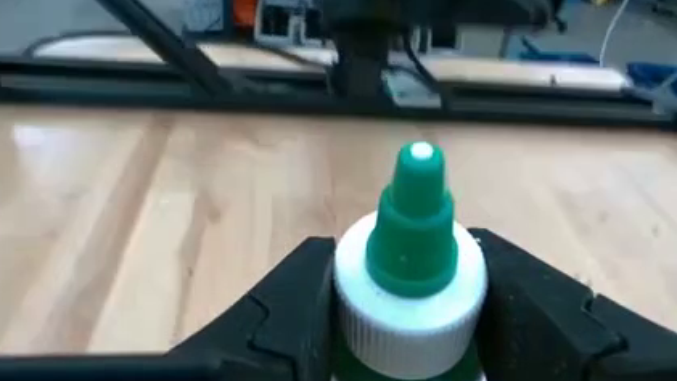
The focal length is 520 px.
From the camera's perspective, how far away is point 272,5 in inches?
79.31

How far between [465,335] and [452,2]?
9.77 inches

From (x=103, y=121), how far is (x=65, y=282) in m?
0.197

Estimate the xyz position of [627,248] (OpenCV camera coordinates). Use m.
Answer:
(0.218, 0.043, 0.388)

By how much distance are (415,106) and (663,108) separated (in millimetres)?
290

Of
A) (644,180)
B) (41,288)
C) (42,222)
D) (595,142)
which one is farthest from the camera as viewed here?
(595,142)

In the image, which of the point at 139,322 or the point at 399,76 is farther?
the point at 399,76

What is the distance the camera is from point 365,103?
507 millimetres

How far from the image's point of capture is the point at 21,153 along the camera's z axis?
1.379ft

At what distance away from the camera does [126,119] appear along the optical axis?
475 mm

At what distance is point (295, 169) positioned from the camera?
1.425 ft

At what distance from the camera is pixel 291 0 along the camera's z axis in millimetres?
1968

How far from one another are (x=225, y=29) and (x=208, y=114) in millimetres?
2049

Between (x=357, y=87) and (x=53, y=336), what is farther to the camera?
(x=357, y=87)

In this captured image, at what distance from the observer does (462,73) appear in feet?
1.977

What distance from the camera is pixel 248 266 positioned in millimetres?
341

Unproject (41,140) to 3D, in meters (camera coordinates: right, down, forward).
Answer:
(-0.249, -0.042, 0.437)

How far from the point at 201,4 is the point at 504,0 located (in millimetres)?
2407

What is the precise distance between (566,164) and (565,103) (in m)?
0.109

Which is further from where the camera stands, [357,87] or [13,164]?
[357,87]

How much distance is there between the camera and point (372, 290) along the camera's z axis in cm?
8.6

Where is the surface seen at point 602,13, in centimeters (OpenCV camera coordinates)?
(177.4, -118.9, 337.0)

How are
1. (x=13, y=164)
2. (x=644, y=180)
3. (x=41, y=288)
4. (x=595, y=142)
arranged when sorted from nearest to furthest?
1. (x=41, y=288)
2. (x=13, y=164)
3. (x=644, y=180)
4. (x=595, y=142)
